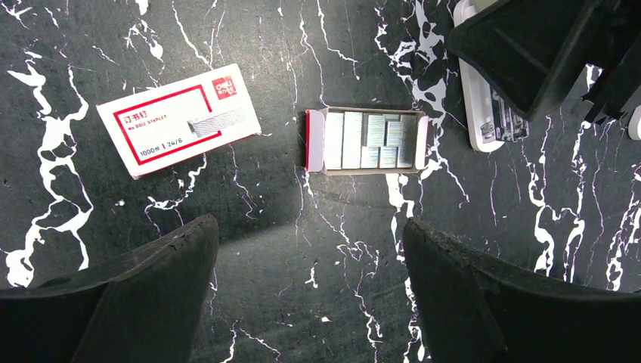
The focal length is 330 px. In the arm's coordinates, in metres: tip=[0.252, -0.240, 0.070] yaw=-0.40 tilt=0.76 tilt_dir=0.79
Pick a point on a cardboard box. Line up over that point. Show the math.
Cardboard box: at (319, 145)
Spot straight below the gripper: (279, 197)
Offset right in the picture ≈ 0.020 m
Offset up in the picture ≈ 0.031 m
Picture right, in the arm's axes = (cos(yaw), sin(yaw)) = (cos(-0.40), sin(-0.40)) = (0.921, -0.389)
Picture up, in the arm's axes = (-sin(yaw), cos(yaw)) = (0.389, 0.921)
Move = offset right · picture right + offset up · picture up = 0.020 · (0.921, -0.389) + 0.031 · (0.389, 0.921) = (0.030, 0.021) m
New position = tip + move = (0.252, -0.240) + (0.030, 0.021) = (0.282, -0.219) m
Distance to move = √(0.030² + 0.021²) = 0.037 m
Lined up to begin with (within 0.02 m)? 0.037 ≥ 0.02, so no
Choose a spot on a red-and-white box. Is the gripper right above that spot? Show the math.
Red-and-white box: at (174, 121)
Spot straight below the gripper: (279, 197)
Offset right in the picture ≈ -0.056 m
Offset up in the picture ≈ 0.046 m
Picture right, in the arm's axes = (cos(yaw), sin(yaw)) = (cos(-0.40), sin(-0.40)) = (0.921, -0.389)
Picture up, in the arm's axes = (-sin(yaw), cos(yaw)) = (0.389, 0.921)
Move = offset right · picture right + offset up · picture up = -0.056 · (0.921, -0.389) + 0.046 · (0.389, 0.921) = (-0.034, 0.064) m
New position = tip + move = (0.252, -0.240) + (-0.034, 0.064) = (0.218, -0.176) m
Distance to move = √((-0.034)² + 0.064²) = 0.072 m
Lined up (within 0.02 m)? 0.072 ≥ 0.02, so no
